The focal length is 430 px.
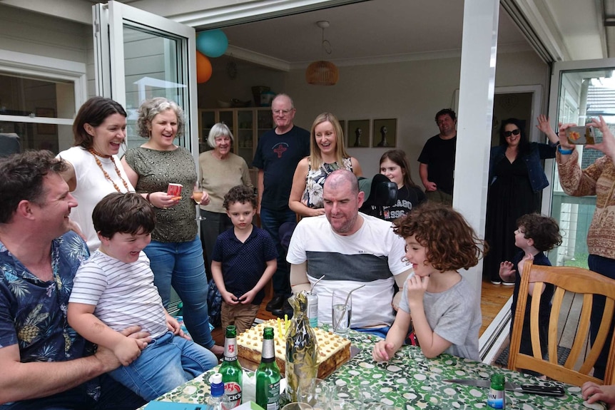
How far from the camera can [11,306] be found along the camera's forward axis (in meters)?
1.25

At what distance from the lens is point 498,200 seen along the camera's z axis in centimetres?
462

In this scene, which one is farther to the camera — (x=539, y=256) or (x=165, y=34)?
(x=165, y=34)

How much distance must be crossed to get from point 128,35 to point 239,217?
1.50 m

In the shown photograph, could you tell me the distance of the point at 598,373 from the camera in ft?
6.82

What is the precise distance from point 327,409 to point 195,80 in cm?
295

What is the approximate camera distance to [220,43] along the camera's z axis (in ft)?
12.6

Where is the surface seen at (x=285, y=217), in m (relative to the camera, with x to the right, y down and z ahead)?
(-0.18, 0.10, 3.48)

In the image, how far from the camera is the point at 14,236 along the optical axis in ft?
4.29

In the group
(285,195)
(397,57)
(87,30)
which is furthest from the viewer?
(397,57)

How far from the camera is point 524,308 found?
158cm

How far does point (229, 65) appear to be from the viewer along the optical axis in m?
6.70

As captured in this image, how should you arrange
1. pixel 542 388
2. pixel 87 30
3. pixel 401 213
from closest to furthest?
1. pixel 542 388
2. pixel 401 213
3. pixel 87 30

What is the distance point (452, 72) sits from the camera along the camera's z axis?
5.77 m

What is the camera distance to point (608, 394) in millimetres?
1135

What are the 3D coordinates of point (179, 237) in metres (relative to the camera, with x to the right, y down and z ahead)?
(-0.73, 0.19, 2.45)

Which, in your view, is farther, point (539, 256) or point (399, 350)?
point (539, 256)

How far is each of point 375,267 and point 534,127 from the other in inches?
166

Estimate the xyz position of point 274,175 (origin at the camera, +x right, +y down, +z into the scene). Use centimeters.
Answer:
(-26, -24, 343)

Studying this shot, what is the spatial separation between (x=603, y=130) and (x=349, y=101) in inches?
184

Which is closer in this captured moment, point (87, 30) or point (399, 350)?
point (399, 350)

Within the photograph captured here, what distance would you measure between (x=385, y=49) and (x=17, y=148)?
4569 millimetres

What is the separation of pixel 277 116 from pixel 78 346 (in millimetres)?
2273
